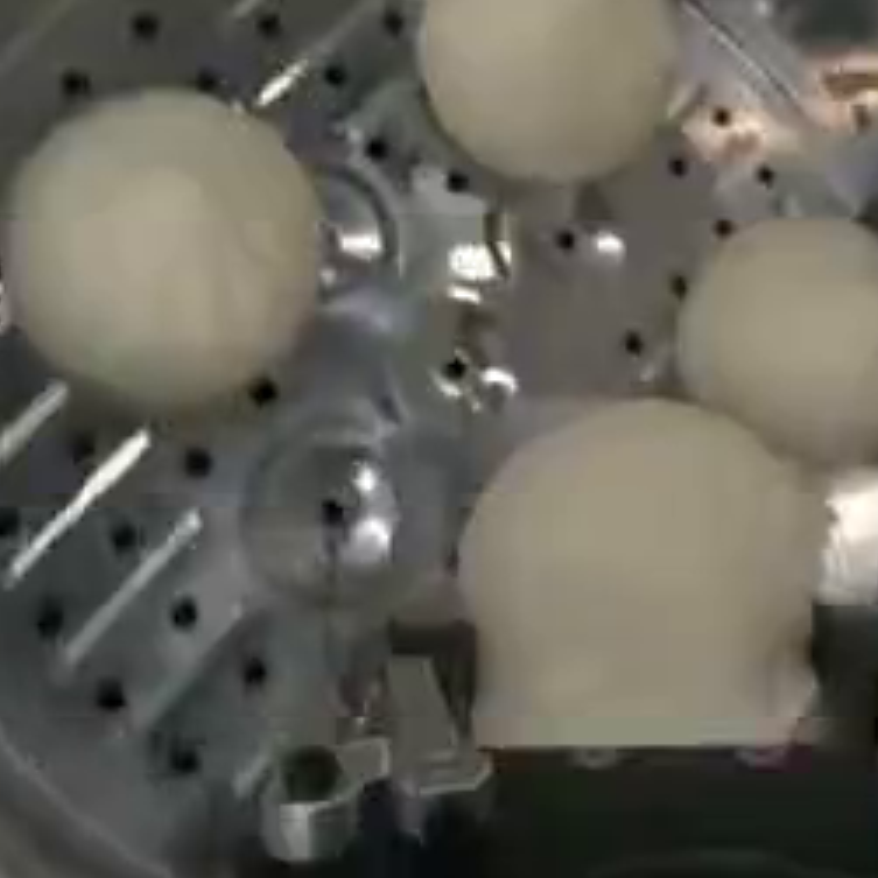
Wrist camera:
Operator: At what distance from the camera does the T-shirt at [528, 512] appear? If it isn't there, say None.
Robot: None
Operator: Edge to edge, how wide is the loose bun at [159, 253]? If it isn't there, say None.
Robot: ~7.2cm
